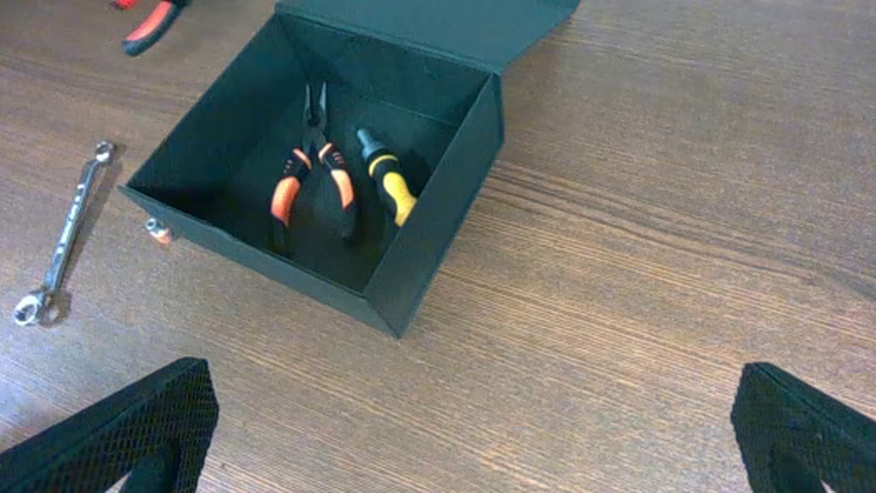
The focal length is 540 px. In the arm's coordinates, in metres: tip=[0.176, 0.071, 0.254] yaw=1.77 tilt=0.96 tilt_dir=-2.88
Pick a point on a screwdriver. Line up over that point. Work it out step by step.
Screwdriver: at (380, 160)
Going straight down, the gripper lands at: (514, 474)
Error right in the image ≈ -0.095 m
Error up in the image ≈ 0.213 m
Image right, in the arm's axes = (cos(yaw), sin(yaw)) = (cos(1.77), sin(1.77)) = (-0.198, 0.980)
Image up, in the arm's axes = (-sin(yaw), cos(yaw)) = (-0.980, -0.198)
Move = error right × image right + error up × image up = -0.095 × (-0.198, 0.980) + 0.213 × (-0.980, -0.198) = (-0.190, -0.135) m
Target = tip + move = (0.176, 0.071) + (-0.190, -0.135) = (-0.014, -0.064) m
Distance to move = √((-0.190)² + (-0.135)²) = 0.233 m
Already lined up (within 0.02 m)? 0.233 ≥ 0.02, so no
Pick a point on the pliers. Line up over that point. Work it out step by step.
Pliers: at (317, 149)
Going straight down, the gripper lands at: (514, 474)
Error right in the image ≈ -0.155 m
Error up in the image ≈ 0.239 m
Image right, in the arm's axes = (cos(yaw), sin(yaw)) = (cos(1.77), sin(1.77)) = (-0.198, 0.980)
Image up, in the arm's axes = (-sin(yaw), cos(yaw)) = (-0.980, -0.198)
Move = error right × image right + error up × image up = -0.155 × (-0.198, 0.980) + 0.239 × (-0.980, -0.198) = (-0.204, -0.199) m
Target = tip + move = (0.176, 0.071) + (-0.204, -0.199) = (-0.028, -0.128) m
Distance to move = √((-0.204)² + (-0.199)²) = 0.285 m
Already lined up (within 0.02 m)? 0.285 ≥ 0.02, so no
